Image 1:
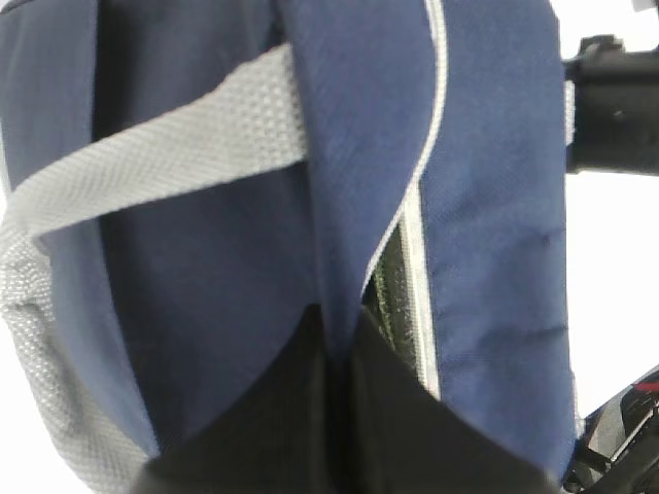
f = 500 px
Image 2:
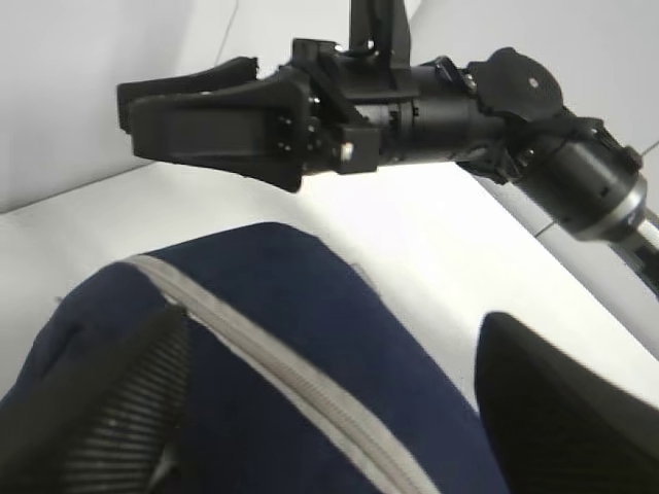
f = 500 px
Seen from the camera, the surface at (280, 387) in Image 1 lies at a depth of 8.1 cm.
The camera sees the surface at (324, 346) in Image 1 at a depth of 9.8 cm.
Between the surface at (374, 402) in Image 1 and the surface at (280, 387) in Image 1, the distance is 1.5 cm.
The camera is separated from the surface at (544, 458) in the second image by 9.0 cm.
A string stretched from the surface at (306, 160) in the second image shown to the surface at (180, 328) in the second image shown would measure 9.5 cm.
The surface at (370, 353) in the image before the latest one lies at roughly 9.4 cm from the camera.
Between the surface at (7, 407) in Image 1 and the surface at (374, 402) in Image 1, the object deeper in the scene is the surface at (7, 407) in Image 1.
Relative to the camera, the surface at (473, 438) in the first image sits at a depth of 6.8 cm.
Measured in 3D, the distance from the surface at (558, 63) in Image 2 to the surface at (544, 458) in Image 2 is 63.3 cm.
